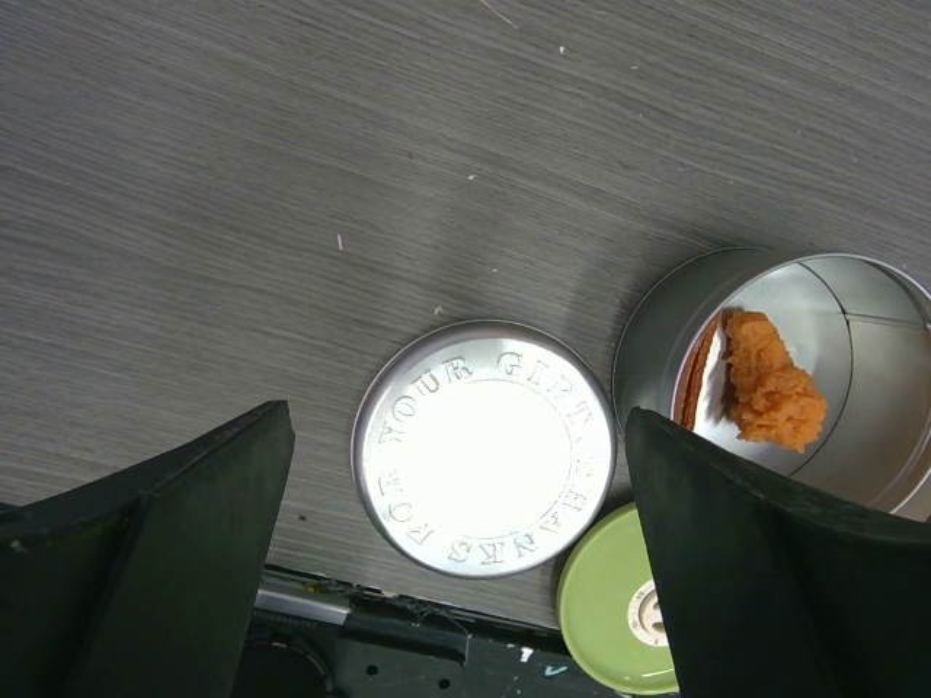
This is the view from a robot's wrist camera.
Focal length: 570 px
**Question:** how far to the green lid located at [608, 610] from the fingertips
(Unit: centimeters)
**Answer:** 21.2

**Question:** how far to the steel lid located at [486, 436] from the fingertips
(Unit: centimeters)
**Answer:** 12.9

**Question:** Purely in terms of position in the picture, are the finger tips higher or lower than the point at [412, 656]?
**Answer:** higher

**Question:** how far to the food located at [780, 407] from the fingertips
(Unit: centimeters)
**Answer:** 19.2

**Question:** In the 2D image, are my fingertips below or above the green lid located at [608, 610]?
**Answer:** above

